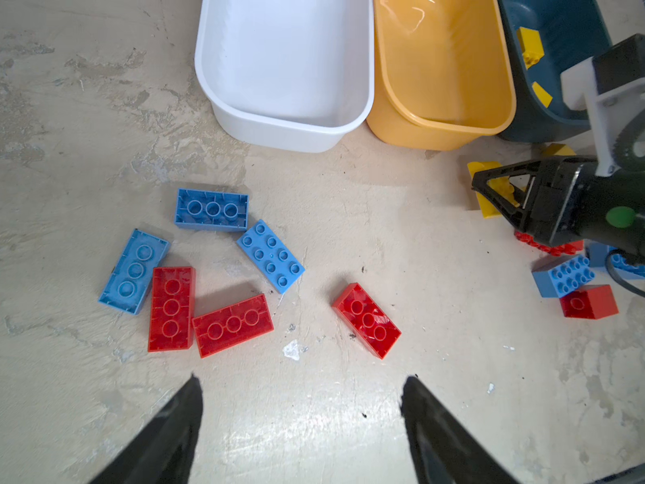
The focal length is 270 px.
Query: If x-coordinates increased from the right edge toward the left edge, would the blue brick @ (144, 253) have a lower x-coordinate than the yellow brick @ (528, 36)?
[A] yes
[B] no
Result: [B] no
Query: If the image were flipped top-to-bottom, would the blue brick @ (144, 253) lie to the right or left of the yellow brick @ (528, 36)?
[A] left
[B] right
Result: [A] left
Query: Suppose both were swapped for identical balls at the same spots. Which ball would appear tinier, the blue brick @ (144, 253) or the yellow brick @ (528, 36)?
[A] the blue brick
[B] the yellow brick
Result: [B] the yellow brick
Query: To drag a selection box from the center of the blue brick @ (144, 253) to the center of the yellow brick @ (528, 36) in top-origin pixel coordinates, would the y displacement be positive or negative?
[A] positive
[B] negative
Result: [B] negative
Query: Flicking between left and right images of a stereo camera here, which would appear to jump less: the blue brick @ (144, 253) or the yellow brick @ (528, 36)?
[A] the blue brick
[B] the yellow brick
Result: [B] the yellow brick
Query: If paint floods the photo upward from the bottom, does the blue brick @ (144, 253) stay clear of it longer than the yellow brick @ (528, 36)?
[A] yes
[B] no
Result: [B] no
